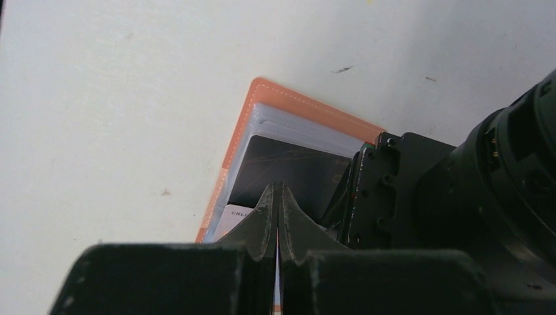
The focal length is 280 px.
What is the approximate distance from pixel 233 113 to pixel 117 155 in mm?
69

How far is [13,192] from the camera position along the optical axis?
146mm

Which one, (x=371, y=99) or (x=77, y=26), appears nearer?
(x=77, y=26)

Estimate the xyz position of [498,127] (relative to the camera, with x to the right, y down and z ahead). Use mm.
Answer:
(63, -9, 80)

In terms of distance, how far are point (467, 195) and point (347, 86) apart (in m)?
0.115

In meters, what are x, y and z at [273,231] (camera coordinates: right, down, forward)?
(-0.002, 0.023, 0.087)

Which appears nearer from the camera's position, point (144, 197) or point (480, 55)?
point (144, 197)

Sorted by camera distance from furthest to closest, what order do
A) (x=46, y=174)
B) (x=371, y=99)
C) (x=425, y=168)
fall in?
(x=371, y=99) > (x=46, y=174) > (x=425, y=168)

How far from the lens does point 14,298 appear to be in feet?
0.532

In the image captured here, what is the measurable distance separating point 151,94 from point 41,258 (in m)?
0.114

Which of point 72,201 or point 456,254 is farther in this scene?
point 72,201

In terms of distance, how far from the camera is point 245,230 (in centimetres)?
8.7

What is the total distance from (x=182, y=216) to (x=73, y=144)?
0.234 feet

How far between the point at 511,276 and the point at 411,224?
0.034m

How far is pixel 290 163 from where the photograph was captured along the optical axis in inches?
6.56

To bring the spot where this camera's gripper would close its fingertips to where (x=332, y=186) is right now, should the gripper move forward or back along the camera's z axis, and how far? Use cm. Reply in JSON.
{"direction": "forward", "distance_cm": 3.2}

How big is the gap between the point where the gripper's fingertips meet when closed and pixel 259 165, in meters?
0.021

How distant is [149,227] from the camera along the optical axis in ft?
0.569

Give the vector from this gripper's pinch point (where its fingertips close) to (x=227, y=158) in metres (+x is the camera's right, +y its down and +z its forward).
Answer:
(-0.031, -0.016, 0.025)

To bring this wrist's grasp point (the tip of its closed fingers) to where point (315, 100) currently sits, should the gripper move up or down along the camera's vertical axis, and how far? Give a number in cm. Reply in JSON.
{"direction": "up", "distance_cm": 5.3}

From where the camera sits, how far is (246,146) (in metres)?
0.155

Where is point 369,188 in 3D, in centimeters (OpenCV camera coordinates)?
(3.9, 1.3, 12.2)

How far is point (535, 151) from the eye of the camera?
0.226 feet

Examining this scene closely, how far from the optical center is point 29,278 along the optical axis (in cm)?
16.1

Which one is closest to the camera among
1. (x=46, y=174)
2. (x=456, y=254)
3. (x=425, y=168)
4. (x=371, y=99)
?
(x=456, y=254)

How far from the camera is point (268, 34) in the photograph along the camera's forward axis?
0.525 feet

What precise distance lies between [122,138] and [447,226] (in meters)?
0.158
